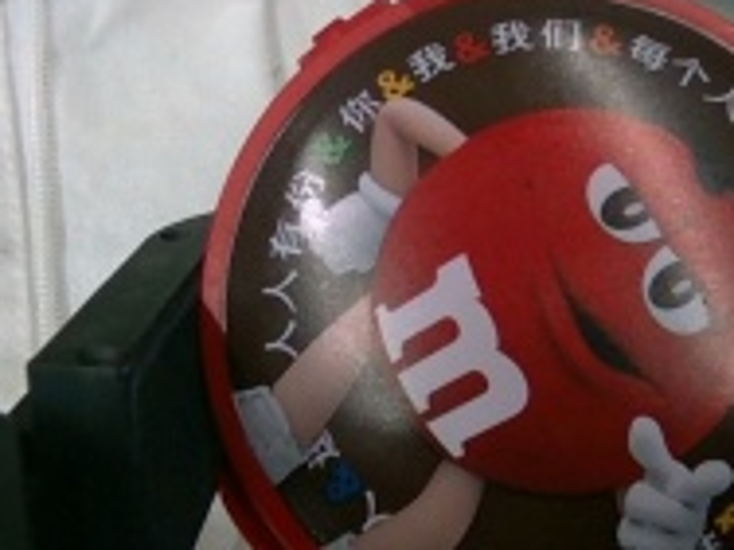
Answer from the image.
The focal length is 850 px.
Can you tell if the spot at pixel x=310, y=528 is more than 4 centimetres away from the camera? True or false?

true

Need the closer of the round candy tin at pixel x=548, y=317 and the spot at pixel x=290, y=29 to the camera.

round candy tin at pixel x=548, y=317

How far does the camera sit from the spot at pixel x=103, y=446 in cm? Leave out the unit.

6.5

Need depth of the spot at pixel x=458, y=516 from the camera. I need it in cm. Leave out the unit.

7.1

